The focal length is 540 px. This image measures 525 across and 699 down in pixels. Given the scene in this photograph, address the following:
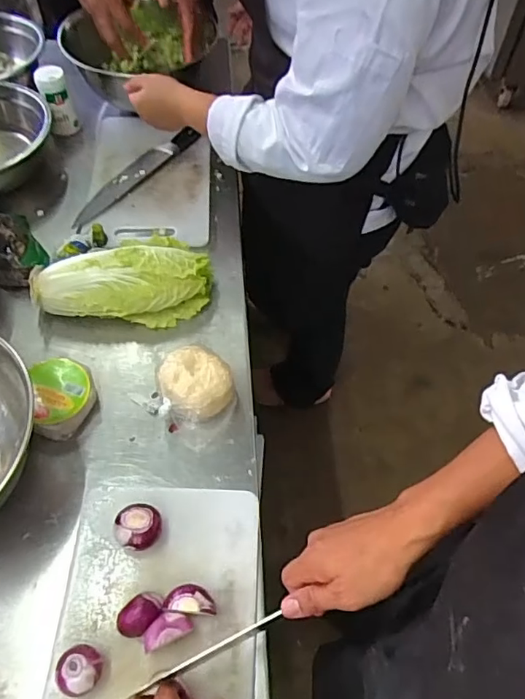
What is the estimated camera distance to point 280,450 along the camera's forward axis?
1534 mm

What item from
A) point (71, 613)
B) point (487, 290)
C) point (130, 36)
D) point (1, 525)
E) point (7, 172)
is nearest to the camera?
point (71, 613)

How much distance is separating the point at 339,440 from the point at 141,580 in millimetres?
1041

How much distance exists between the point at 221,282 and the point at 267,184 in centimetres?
18.1

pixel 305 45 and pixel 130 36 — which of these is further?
pixel 130 36

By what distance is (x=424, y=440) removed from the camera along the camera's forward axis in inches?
61.74

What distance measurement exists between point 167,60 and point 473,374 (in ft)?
4.063

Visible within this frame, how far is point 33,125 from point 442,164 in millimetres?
735

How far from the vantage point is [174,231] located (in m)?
0.867

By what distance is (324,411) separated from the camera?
1.588 meters

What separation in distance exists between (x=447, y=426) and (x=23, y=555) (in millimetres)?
1286

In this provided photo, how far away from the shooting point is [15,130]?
39.53 inches

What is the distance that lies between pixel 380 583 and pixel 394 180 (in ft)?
2.074

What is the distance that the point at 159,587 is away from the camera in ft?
1.881

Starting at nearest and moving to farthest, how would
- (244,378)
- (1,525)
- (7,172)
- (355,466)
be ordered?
(1,525)
(244,378)
(7,172)
(355,466)

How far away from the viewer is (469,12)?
0.628 metres

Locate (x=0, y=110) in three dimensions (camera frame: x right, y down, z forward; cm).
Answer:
(-47.6, -43.5, 98.4)

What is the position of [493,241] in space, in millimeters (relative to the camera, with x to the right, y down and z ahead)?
(841, -395, 1976)

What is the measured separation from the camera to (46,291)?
2.391ft

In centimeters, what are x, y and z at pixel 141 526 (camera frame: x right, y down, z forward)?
(-12.8, 18.8, 57.4)

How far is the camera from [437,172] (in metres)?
0.867

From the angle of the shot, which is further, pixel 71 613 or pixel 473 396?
pixel 473 396

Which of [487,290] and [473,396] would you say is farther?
[487,290]
